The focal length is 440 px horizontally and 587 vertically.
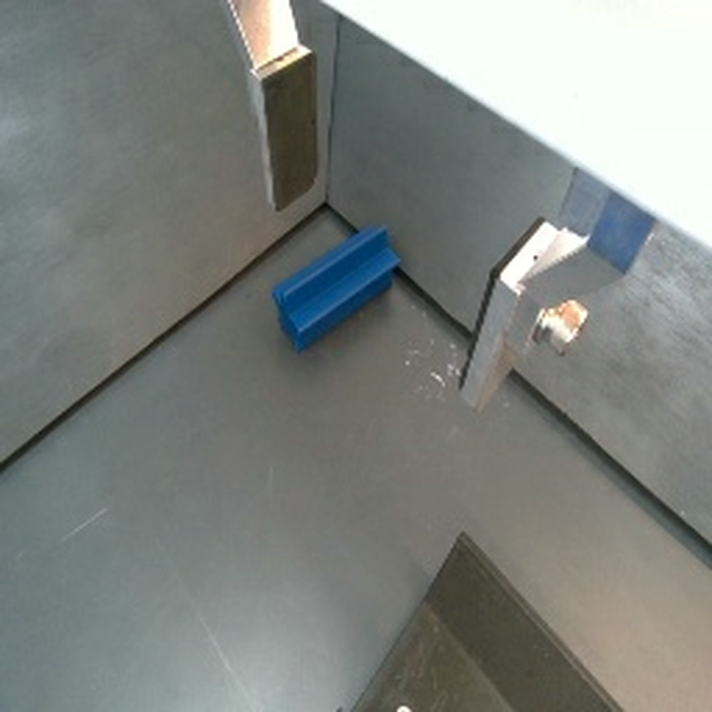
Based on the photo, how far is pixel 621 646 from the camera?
0.841 ft

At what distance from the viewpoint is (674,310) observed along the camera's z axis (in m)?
0.29

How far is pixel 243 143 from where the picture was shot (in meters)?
0.38

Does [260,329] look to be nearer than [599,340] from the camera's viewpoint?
No

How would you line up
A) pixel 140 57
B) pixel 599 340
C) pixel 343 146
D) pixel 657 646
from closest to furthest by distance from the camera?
pixel 657 646
pixel 599 340
pixel 140 57
pixel 343 146

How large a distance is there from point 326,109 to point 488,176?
0.549 feet

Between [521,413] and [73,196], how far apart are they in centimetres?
35.3

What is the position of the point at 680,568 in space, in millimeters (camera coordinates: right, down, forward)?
(214, 101, 277)

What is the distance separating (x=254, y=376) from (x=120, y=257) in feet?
0.40

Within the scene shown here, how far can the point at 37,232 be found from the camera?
304mm

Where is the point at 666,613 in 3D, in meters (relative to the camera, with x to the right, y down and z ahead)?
(0.196, 0.117, 0.265)

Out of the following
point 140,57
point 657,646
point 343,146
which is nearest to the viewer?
point 657,646

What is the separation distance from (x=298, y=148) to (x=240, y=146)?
23.7 centimetres

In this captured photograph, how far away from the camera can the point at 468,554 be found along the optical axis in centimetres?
24.6

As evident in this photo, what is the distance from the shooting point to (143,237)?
0.34 meters

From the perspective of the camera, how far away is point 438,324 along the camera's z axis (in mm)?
369

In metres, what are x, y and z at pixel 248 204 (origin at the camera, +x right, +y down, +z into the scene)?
(-0.087, -0.103, 0.385)

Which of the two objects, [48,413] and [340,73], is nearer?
[48,413]

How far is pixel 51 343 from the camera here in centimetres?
31.3

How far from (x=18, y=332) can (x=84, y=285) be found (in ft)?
0.16

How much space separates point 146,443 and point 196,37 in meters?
0.25

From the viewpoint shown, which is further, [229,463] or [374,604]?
[229,463]

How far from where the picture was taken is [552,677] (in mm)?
224
